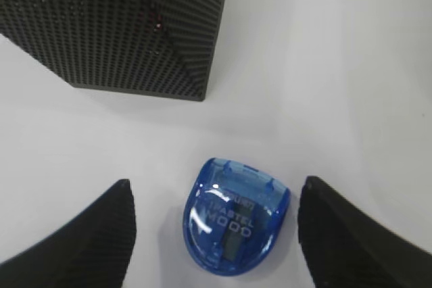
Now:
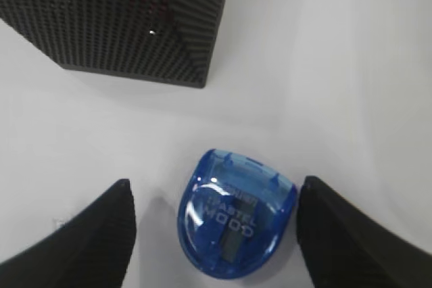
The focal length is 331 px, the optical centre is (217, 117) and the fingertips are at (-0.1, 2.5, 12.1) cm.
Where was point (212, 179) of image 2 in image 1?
[214, 185]
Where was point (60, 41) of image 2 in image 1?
[64, 59]
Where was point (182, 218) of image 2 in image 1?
[187, 222]
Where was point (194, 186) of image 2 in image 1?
[197, 192]
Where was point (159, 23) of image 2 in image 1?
[156, 39]
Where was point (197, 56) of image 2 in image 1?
[196, 72]
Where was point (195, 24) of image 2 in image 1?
[192, 41]
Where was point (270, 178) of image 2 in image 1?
[265, 183]
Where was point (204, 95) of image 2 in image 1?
[204, 108]
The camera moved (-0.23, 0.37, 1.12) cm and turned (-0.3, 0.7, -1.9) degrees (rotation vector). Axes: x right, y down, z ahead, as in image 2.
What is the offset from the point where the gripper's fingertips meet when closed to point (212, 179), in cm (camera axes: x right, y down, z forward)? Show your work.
In image 1: (214, 185)
Lens distortion: small
Without the rotation = (214, 185) rotated by (0.3, -0.7, 1.9) degrees = (208, 183)
Parallax in x = 208 − 212 = -4 px, too small to triangulate
Estimated depth ≈ 11.8 cm
Right of the camera = (x − centre x) × depth ÷ focal length = (212 − 217) × 11.8 ÷ 331 = -0.2 cm
Down from the camera = (y − centre y) × depth ÷ focal length = (179 − 117) × 11.8 ÷ 331 = 2.2 cm
From the fingertips = (right, down, depth) − fingertips = (-0.2, 2.2, 11.8) − (-0.1, 2.5, 12.1) = (-0.1, -0.3, -0.3) cm
Between the fingers? yes
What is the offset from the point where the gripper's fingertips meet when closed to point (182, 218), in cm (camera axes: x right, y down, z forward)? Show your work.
In image 1: (187, 222)
Lens distortion: small
Without the rotation = (187, 222) rotated by (0.3, -0.7, 1.9) degrees = (180, 219)
Parallax in x = 180 − 182 = -2 px, too small to triangulate
Estimated depth ≈ 11.5 cm
Right of the camera = (x − centre x) × depth ÷ focal length = (182 − 217) × 11.5 ÷ 331 = -1.2 cm
Down from the camera = (y − centre y) × depth ÷ focal length = (218 − 117) × 11.5 ÷ 331 = 3.5 cm
From the fingertips = (right, down, depth) − fingertips = (-1.2, 3.5, 11.5) − (-0.1, 2.5, 12.1) = (-1.1, 1.0, -0.6) cm
Between the fingers? yes
